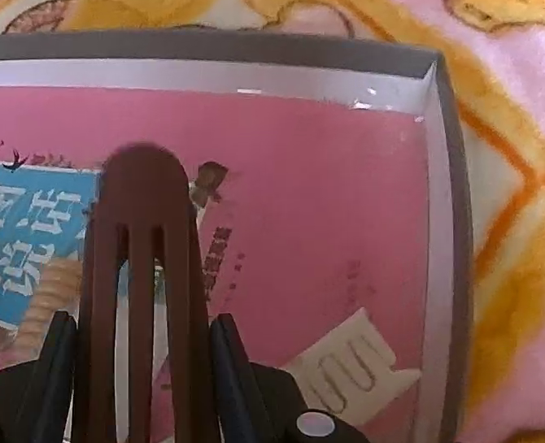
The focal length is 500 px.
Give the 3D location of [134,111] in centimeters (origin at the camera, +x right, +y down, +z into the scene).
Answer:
(-7.0, -5.7, 24.6)

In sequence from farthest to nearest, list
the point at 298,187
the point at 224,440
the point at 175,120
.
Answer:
the point at 175,120 → the point at 298,187 → the point at 224,440

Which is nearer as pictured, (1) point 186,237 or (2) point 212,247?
(1) point 186,237

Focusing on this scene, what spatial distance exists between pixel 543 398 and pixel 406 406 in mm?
55

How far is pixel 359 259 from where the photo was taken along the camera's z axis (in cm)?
19.2

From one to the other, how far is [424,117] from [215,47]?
107mm

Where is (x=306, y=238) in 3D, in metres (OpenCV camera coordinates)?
(0.014, 0.007, 0.198)

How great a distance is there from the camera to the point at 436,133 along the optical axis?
0.21m

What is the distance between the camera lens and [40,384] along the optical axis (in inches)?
3.27

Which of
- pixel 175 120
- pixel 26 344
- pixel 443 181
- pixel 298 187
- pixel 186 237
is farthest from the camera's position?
pixel 175 120

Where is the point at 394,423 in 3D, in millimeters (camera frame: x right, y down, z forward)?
(44, 66, 155)

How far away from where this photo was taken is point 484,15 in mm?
276

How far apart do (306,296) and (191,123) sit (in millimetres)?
106

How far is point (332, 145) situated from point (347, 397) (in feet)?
0.42

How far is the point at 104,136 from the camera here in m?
0.24

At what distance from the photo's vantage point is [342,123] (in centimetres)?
23.5

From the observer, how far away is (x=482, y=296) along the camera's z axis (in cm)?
18.2

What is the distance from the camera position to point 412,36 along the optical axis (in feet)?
0.90

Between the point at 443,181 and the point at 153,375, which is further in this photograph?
the point at 443,181

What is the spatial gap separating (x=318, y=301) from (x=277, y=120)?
0.312 feet

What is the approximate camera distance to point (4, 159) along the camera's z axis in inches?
9.11

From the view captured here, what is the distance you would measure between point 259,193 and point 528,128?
0.14 m

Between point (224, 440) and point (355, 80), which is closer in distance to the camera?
point (224, 440)
